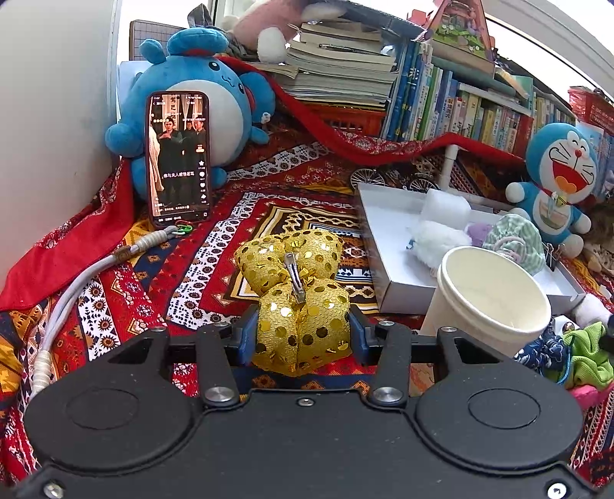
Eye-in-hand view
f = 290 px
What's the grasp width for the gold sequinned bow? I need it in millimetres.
45 mm.

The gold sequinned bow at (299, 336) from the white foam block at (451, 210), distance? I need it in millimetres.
283 mm.

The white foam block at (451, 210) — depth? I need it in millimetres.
328 mm.

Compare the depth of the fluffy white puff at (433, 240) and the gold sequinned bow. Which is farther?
The fluffy white puff.

